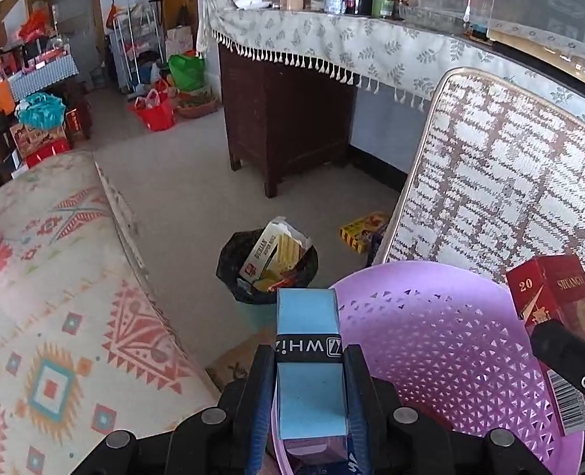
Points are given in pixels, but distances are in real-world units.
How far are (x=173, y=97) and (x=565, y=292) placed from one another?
2.814 metres

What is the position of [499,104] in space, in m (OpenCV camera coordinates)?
(0.263, -0.182, 0.328)

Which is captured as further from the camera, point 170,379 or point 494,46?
point 494,46

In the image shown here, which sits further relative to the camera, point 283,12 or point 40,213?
point 283,12

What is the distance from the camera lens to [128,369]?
0.182 metres

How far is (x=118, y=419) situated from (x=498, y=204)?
0.467 meters

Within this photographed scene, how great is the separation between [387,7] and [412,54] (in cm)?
23.5

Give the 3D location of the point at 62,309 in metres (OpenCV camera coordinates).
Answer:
(-0.196, 0.055, 0.215)

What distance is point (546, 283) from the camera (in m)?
0.112

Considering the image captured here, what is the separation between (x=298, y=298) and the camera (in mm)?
130

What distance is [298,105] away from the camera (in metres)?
1.338

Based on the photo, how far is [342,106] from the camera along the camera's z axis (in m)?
1.498

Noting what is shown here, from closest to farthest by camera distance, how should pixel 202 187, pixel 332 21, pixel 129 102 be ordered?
pixel 332 21 < pixel 202 187 < pixel 129 102

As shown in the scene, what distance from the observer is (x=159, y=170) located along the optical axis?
1.821m

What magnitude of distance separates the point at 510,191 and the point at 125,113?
325.2 centimetres

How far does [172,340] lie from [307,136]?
141.5 centimetres

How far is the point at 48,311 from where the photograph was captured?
214mm

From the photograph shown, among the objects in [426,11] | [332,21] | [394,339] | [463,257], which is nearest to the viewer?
[394,339]

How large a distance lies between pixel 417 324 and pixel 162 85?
2.855 meters

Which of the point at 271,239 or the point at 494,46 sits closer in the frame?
the point at 494,46

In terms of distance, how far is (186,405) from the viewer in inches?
6.55

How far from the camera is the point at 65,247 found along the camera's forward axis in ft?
0.881

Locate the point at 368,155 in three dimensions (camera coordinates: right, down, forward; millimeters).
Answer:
(401, -446, 1642)
